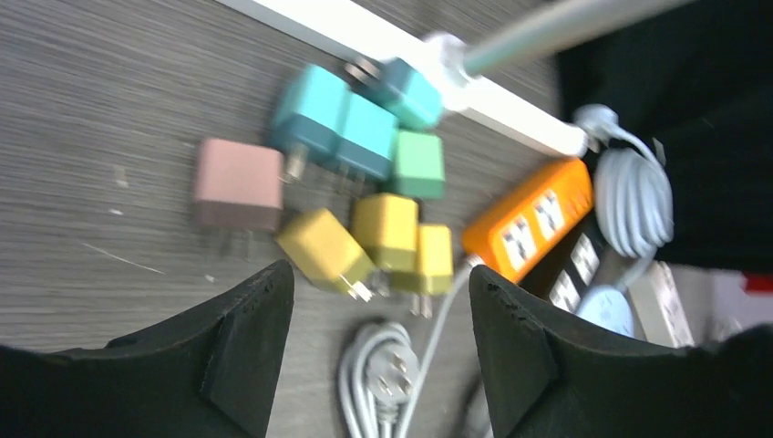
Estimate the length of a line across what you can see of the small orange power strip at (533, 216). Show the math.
Physical span ~ 6.1 cm
Opposite edges: (510, 193), (558, 241)
Span in the image = sqrt((558 - 510)**2 + (241 - 193)**2) = 68 px
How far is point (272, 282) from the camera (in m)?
0.120
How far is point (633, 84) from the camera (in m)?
0.375
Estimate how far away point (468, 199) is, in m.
0.330
